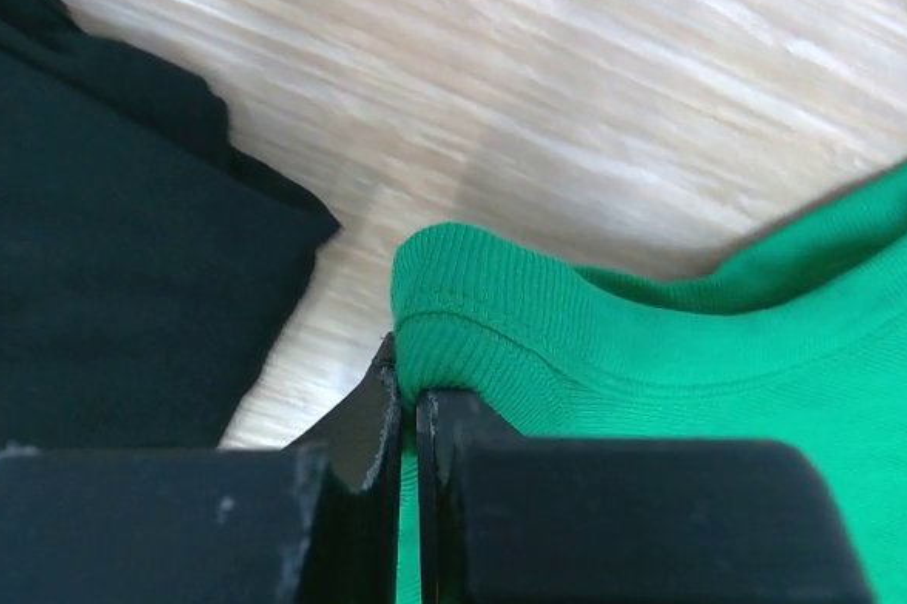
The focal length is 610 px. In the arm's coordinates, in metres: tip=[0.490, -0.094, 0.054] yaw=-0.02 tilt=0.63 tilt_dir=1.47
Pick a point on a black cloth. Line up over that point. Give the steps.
Black cloth: at (124, 262)
Spot straight below the gripper: (408, 306)
Offset right in the image ≈ -0.068 m
Offset up in the image ≈ 0.022 m
Image right, in the arm's axes = (cos(yaw), sin(yaw)) = (cos(-0.02), sin(-0.02)) = (1.000, -0.020)
Image up, in the arm's axes = (-sin(yaw), cos(yaw)) = (0.020, 1.000)
Move = offset right * image right + offset up * image up = -0.068 * (1.000, -0.020) + 0.022 * (0.020, 1.000) = (-0.068, 0.023) m
Target = tip + move = (0.490, -0.094) + (-0.068, 0.023) = (0.422, -0.071) m
Distance to move = sqrt((-0.068)^2 + 0.023^2) = 0.072 m
Lined up to begin with (within 0.02 m)? 0.072 >= 0.02, so no
